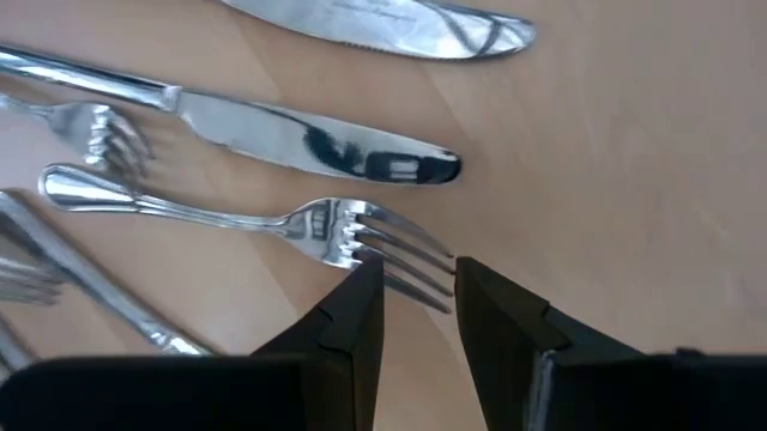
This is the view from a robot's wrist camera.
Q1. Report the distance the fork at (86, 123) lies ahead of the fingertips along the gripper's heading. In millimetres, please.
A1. 73

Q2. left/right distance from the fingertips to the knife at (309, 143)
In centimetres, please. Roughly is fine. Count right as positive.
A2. -4

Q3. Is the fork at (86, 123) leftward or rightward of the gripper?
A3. left

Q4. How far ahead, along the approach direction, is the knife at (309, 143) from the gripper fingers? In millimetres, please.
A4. 48

